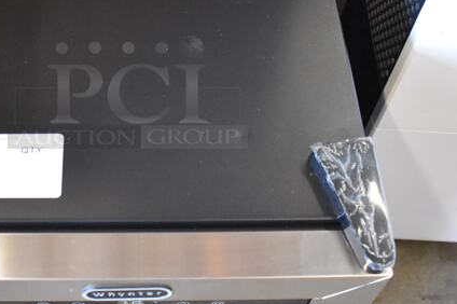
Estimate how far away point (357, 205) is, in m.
0.478
